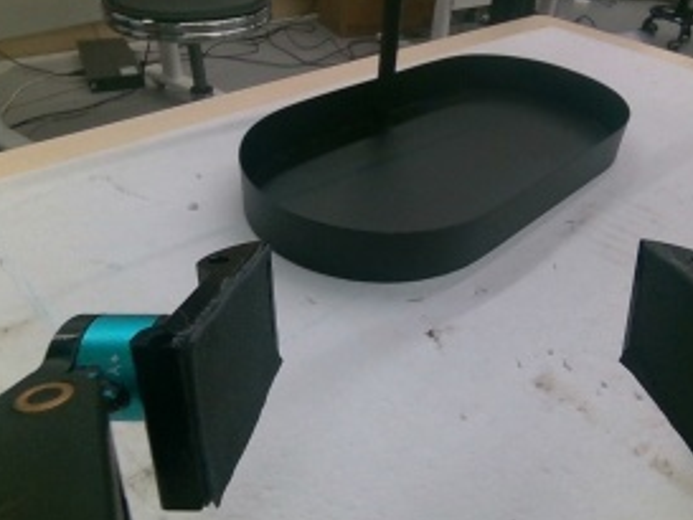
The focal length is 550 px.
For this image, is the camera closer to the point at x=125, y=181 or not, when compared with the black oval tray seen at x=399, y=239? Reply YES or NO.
NO.

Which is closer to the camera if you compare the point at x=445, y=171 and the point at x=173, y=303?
The point at x=173, y=303.

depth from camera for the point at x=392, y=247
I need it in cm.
25.0 centimeters.

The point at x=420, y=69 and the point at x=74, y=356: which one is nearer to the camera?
The point at x=74, y=356.

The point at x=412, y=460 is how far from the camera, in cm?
19.0 centimeters.

